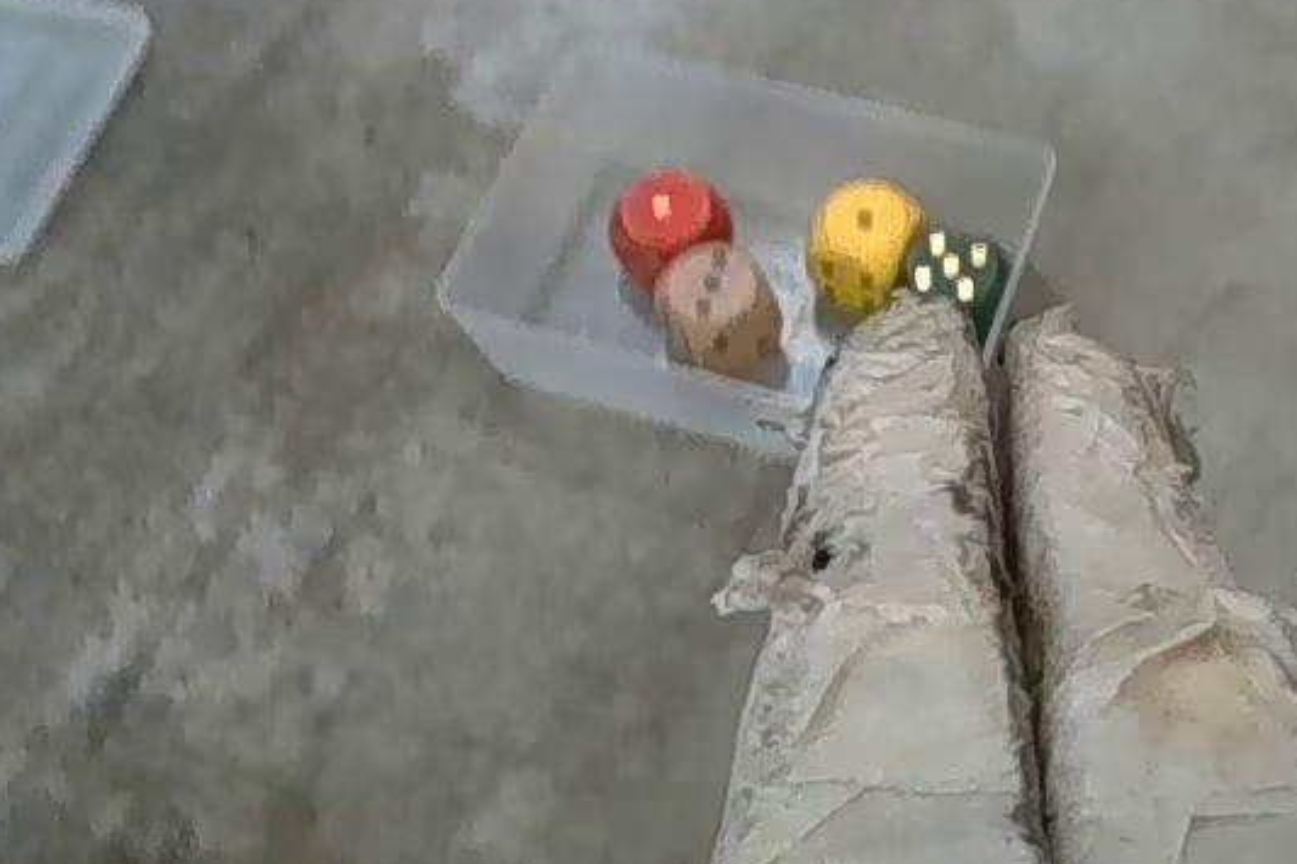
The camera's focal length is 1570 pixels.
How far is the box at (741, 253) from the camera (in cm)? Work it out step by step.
True span ≈ 18.8 cm
Edges: (698, 435), (783, 82)
Span in the image = √((783 - 698)² + (435 - 82)²) = 363 px
Depth = focal length × true span / span in the image = 1570 × 18.8 / 363 = 81.3 cm
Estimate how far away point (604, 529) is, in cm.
77.2
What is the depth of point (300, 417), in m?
0.809
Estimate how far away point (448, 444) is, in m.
0.798
